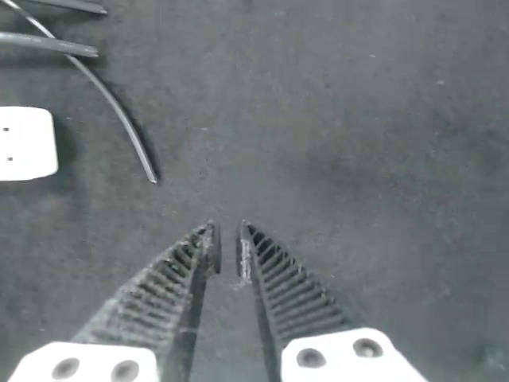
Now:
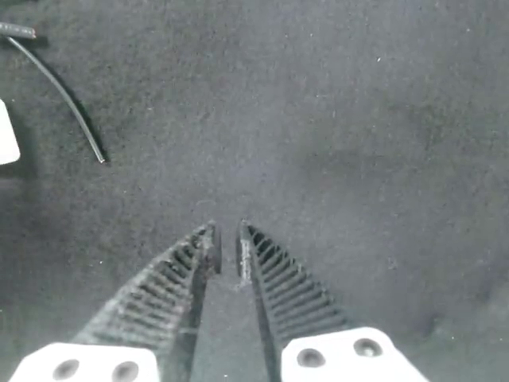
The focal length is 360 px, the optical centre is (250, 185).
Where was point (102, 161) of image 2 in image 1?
[154, 181]
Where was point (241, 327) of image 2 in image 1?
hidden
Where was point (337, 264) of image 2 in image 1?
[388, 291]
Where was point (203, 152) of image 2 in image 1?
[256, 173]
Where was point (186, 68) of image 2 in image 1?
[243, 90]
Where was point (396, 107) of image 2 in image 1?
[453, 132]
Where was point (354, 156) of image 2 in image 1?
[409, 180]
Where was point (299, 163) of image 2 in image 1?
[352, 186]
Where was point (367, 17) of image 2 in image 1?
[427, 41]
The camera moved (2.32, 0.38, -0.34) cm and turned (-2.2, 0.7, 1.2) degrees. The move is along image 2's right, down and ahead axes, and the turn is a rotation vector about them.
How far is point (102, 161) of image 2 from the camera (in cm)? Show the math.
Match in image 1: (154, 181)
Lens distortion: small
Corrected for the turn = (154, 181) rotated by (2.2, -0.7, -1.2) degrees = (149, 169)
Parallax in x = 149 − 102 = 47 px
Pixels from centre = 149 − 250 = -101 px
Depth = (focal length × move right − pixels from centre × move ahead) / parallax = (360 × 2.32 − (-101) × (-0.34)) / 47 = (835.2 − 34.34) / 47 = 800.86 / 47 = 17.0 cm
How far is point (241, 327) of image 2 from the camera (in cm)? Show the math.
Match in image 1: hidden, so can't triangulate
Depth by eye ≈ 19.9 cm
